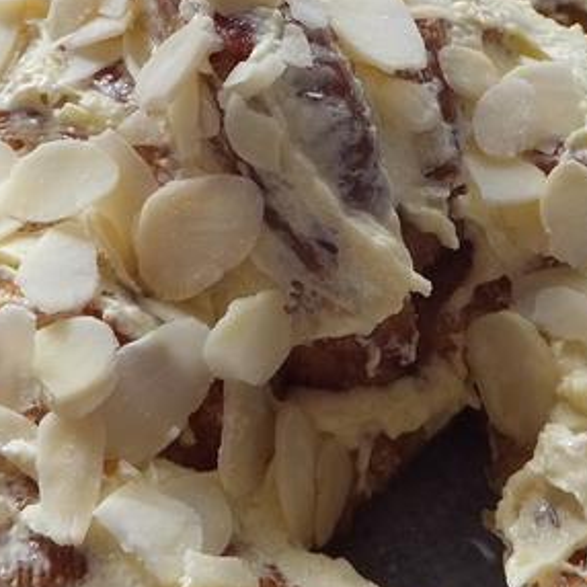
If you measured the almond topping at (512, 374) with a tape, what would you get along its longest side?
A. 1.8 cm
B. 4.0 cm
A. 1.8 cm
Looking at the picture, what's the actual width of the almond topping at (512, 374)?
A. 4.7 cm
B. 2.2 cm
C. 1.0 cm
C. 1.0 cm
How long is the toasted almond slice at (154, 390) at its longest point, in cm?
1.8 cm
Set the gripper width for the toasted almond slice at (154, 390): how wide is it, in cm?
1.1 cm
